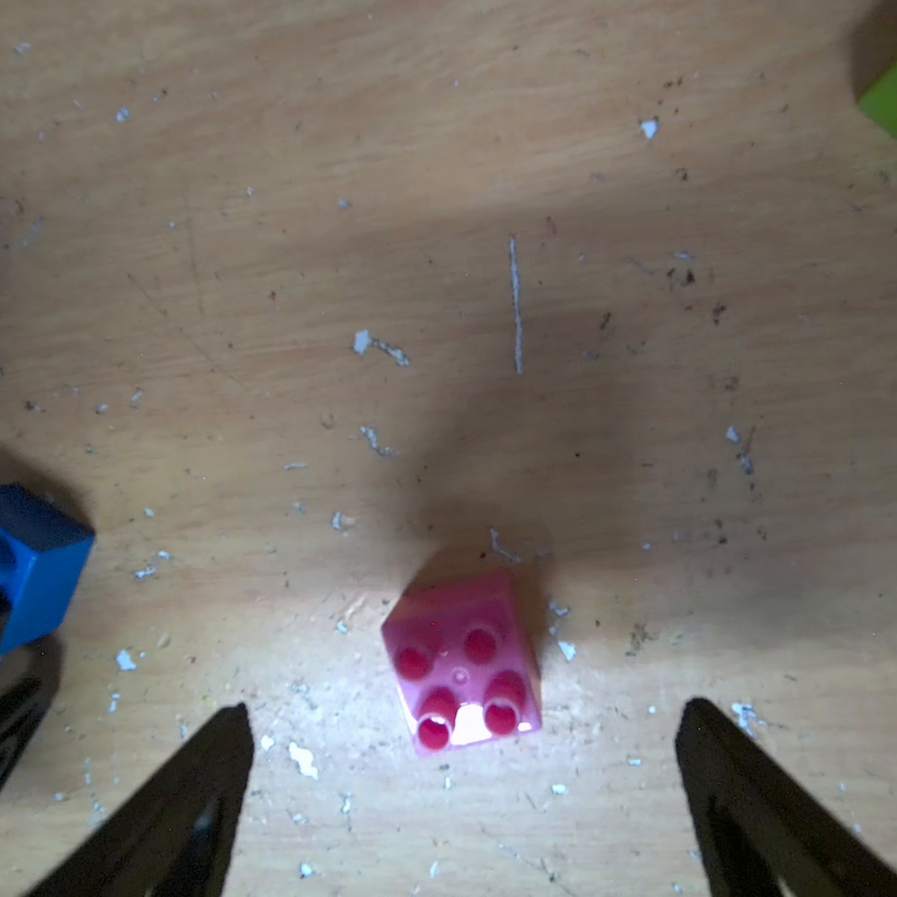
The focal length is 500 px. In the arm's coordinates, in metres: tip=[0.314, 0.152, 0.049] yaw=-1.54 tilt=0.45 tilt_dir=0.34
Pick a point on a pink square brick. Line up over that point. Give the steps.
Pink square brick: pixel (460, 649)
Going straight down, the gripper lands at: (464, 677)
Error right in the image ≈ -0.001 m
Error up in the image ≈ 0.007 m
Image right, in the arm's axes = (cos(yaw), sin(yaw)) = (cos(-1.54), sin(-1.54)) = (0.031, -1.000)
Image up, in the arm's axes = (-sin(yaw), cos(yaw)) = (1.000, 0.031)
Move = error right × image right + error up × image up = -0.001 × (0.031, -1.000) + 0.007 × (1.000, 0.031) = (0.007, 0.001) m
New position = tip + move = (0.314, 0.152) + (0.007, 0.001) = (0.321, 0.153) m
Distance to move = √(0.007² + 0.001²) = 0.007 m
Lined up before moving (within 0.02 m)? 0.007 < 0.02, so yes
